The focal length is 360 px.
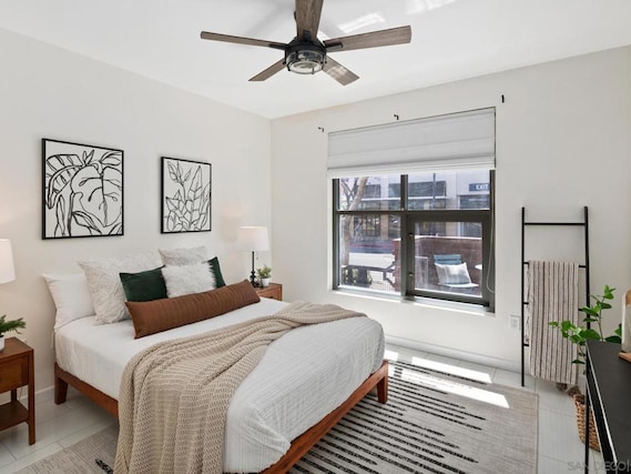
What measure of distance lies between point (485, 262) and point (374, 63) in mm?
2072

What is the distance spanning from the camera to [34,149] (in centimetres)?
256

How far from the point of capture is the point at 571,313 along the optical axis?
2.88m

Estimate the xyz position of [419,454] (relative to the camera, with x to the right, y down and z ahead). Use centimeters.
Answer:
(60, 126, 213)

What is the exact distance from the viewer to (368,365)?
2.46 m

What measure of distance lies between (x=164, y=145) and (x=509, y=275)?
3.39m

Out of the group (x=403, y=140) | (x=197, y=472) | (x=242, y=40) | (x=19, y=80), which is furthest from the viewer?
(x=403, y=140)

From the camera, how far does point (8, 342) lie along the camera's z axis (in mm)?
2229

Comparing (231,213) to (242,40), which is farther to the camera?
(231,213)

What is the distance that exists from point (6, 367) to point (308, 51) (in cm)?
252

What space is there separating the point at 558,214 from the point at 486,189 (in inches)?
25.2

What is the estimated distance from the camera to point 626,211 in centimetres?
279

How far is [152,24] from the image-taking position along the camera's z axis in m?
2.36

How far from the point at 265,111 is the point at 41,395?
11.4ft

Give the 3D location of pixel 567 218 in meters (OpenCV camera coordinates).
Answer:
(2.01, -0.15, 2.99)

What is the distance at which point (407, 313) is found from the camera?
3767 millimetres

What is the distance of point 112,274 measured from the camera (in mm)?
2632

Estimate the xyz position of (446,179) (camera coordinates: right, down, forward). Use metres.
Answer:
(1.30, -0.57, 3.66)

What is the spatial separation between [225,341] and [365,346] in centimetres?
92

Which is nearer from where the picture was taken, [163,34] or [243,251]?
[163,34]

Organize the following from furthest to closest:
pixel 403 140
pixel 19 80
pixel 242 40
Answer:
1. pixel 403 140
2. pixel 19 80
3. pixel 242 40

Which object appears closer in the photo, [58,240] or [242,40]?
[242,40]

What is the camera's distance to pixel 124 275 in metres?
2.60
